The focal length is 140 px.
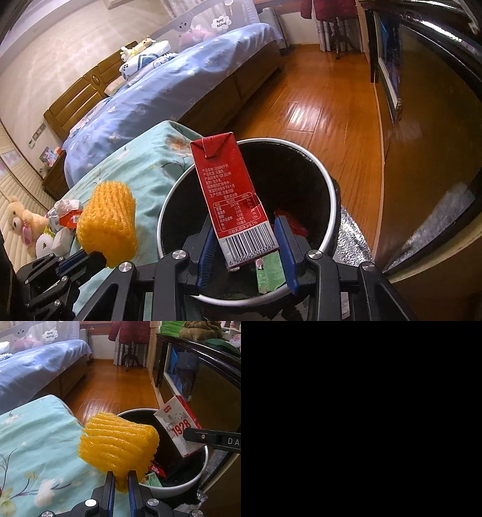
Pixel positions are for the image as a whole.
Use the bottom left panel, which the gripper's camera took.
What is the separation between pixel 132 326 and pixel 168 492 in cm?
205.4

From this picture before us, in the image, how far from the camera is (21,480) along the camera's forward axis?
0.488 feet

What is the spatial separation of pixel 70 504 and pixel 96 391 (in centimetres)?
138.1

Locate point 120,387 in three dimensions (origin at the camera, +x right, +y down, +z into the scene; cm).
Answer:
(0.1, -34.5, 155.8)

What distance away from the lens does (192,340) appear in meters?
0.773

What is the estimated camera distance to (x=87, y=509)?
0.065 metres

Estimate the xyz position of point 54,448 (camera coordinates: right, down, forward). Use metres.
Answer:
(-0.102, 0.042, 0.201)

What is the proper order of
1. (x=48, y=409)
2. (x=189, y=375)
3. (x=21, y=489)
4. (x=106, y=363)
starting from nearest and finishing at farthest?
1. (x=21, y=489)
2. (x=48, y=409)
3. (x=189, y=375)
4. (x=106, y=363)

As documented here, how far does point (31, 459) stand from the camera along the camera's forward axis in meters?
0.179

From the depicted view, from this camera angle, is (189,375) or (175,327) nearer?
(189,375)

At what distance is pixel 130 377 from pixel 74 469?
177.9 cm

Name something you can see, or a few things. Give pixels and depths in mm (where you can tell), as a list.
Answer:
- flowered sheet (26, 446): 197 mm
- yellow foam net (119, 444)

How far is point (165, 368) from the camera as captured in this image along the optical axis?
1.100 metres

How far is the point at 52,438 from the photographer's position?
0.708 ft

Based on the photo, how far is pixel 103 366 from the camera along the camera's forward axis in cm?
223.4

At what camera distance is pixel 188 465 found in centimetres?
27.8

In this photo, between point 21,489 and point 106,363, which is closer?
point 21,489

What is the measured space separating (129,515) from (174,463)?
0.797ft
